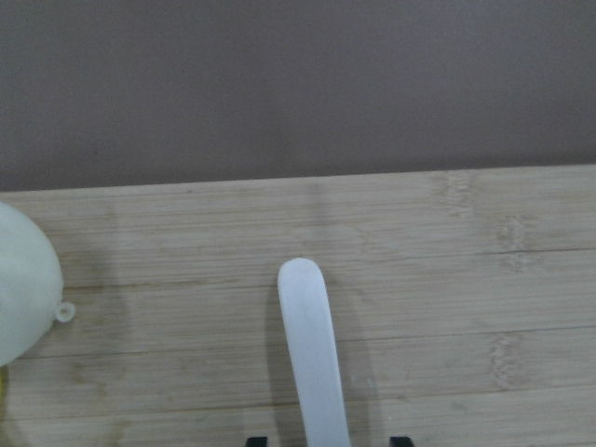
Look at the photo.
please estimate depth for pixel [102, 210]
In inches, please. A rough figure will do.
6 inches

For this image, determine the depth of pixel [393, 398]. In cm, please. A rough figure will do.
16 centimetres

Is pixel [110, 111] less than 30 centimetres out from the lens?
yes

